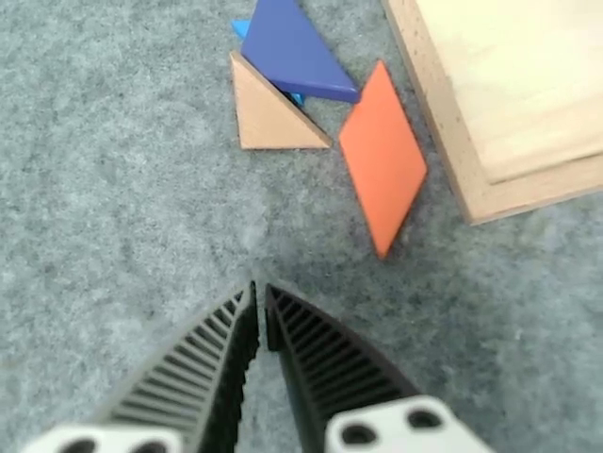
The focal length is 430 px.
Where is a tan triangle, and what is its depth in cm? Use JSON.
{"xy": [268, 117], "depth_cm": 14.7}
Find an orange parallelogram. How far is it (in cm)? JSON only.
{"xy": [382, 170], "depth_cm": 14.1}
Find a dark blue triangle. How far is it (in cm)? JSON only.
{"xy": [293, 48], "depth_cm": 15.6}
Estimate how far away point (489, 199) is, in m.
0.134
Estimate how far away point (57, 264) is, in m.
0.153
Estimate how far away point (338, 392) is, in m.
0.083
